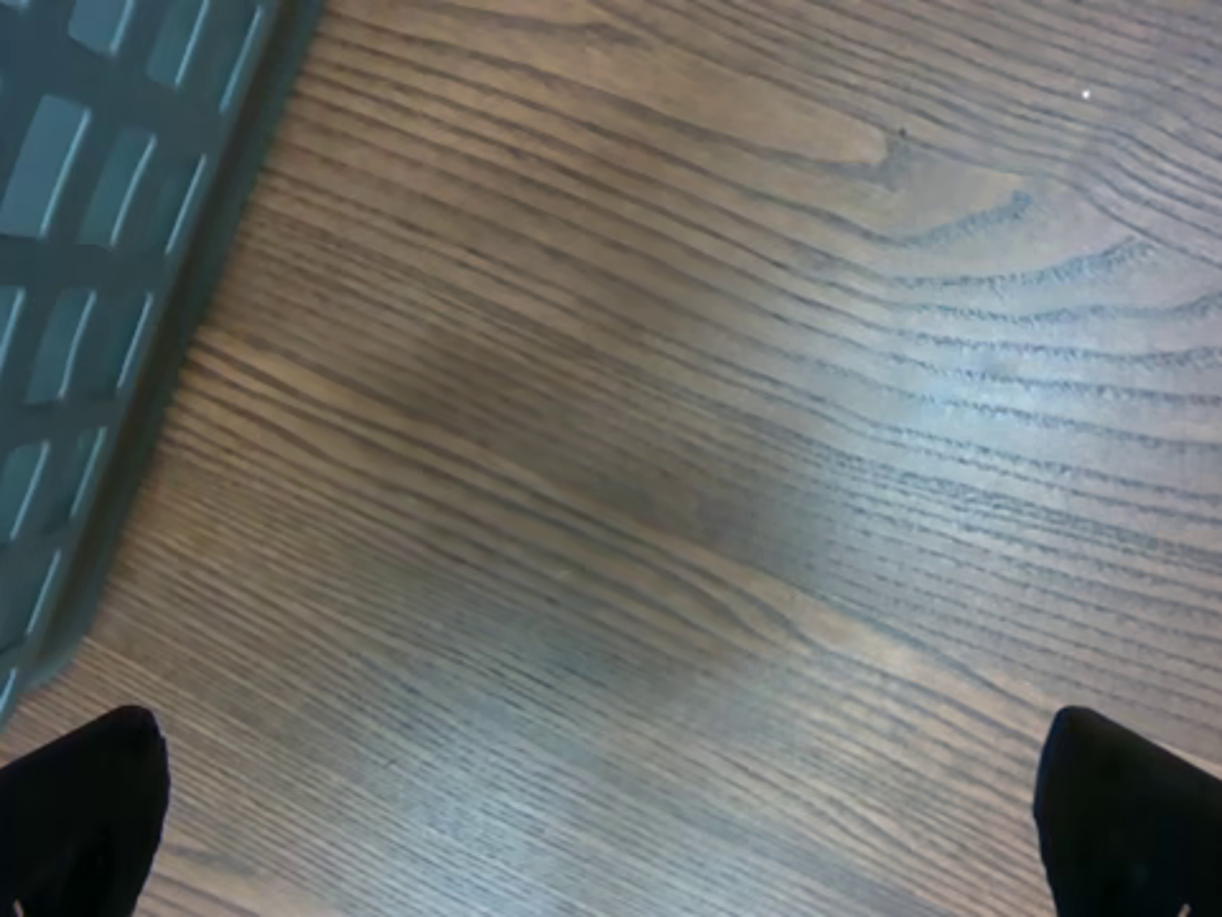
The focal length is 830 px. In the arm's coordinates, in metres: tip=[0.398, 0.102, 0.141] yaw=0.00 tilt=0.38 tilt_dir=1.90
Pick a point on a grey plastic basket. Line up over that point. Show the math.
Grey plastic basket: at (21, 138)
Spot straight below the gripper: (651, 529)
Error right in the image ≈ -0.106 m
Error up in the image ≈ 0.083 m
Image right, in the arm's axes = (cos(yaw), sin(yaw)) = (cos(0.00), sin(0.00)) = (1.000, 0.000)
Image up, in the arm's axes = (-sin(yaw), cos(yaw)) = (0.000, 1.000)
Move = error right · image right + error up · image up = -0.106 · (1.000, 0.000) + 0.083 · (0.000, 1.000) = (-0.106, 0.083) m
Goal = tip + move = (0.398, 0.102) + (-0.106, 0.083) = (0.292, 0.185) m
Distance to move = √((-0.106)² + 0.083²) = 0.135 m
Lined up before the move (within 0.02 m)? 0.135 ≥ 0.02, so no
